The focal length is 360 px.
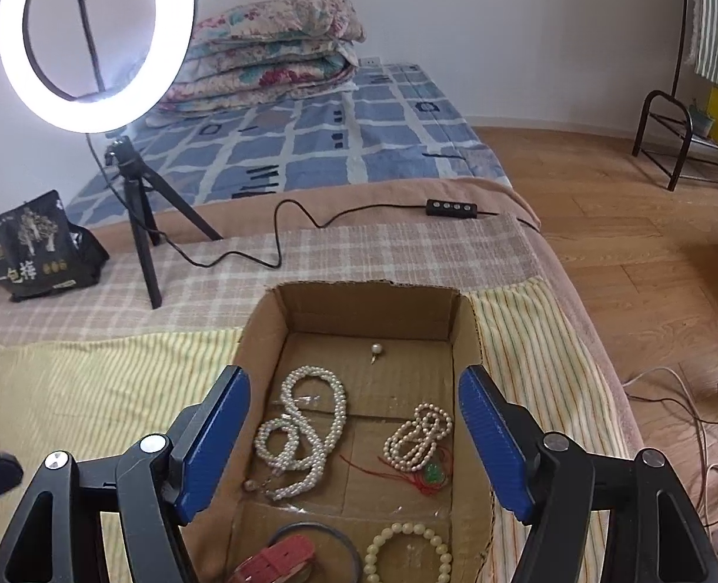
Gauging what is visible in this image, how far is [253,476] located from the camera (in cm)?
24.2

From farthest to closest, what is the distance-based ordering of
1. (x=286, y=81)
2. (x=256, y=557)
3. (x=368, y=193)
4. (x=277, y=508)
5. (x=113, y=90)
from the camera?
1. (x=286, y=81)
2. (x=368, y=193)
3. (x=113, y=90)
4. (x=277, y=508)
5. (x=256, y=557)

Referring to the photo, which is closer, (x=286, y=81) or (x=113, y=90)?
(x=113, y=90)

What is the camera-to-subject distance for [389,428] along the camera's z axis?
266mm

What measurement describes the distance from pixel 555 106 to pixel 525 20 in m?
0.45

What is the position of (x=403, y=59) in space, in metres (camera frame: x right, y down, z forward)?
(0.189, -0.957, 1.271)

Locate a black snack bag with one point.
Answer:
[36, 250]

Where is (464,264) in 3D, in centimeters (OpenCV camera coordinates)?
(11.7, -2.9, 39.2)

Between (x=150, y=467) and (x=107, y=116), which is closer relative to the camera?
(x=150, y=467)

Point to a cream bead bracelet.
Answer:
(409,564)

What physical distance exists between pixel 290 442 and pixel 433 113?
81.2cm

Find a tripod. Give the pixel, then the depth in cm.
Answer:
(126, 159), 32.5 cm

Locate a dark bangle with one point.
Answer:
(357,573)

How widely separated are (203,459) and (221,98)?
111.4 cm

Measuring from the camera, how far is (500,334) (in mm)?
316

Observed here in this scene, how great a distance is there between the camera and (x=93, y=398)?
0.957 ft

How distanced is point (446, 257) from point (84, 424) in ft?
1.43

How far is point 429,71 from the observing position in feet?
4.28

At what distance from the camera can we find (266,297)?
0.961 ft

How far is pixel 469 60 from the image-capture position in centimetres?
126.2

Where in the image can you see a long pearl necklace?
(303,432)

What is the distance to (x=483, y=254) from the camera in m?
0.40

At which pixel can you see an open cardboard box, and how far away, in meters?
(303, 305), 0.313 meters
